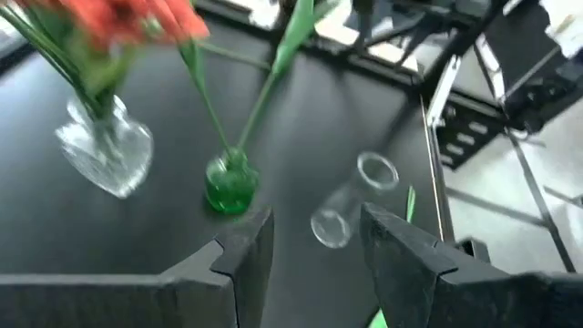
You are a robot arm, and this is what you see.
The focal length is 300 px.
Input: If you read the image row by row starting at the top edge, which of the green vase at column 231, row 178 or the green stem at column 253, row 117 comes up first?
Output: The green stem.
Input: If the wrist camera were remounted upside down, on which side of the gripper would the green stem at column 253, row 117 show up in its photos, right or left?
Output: Right.
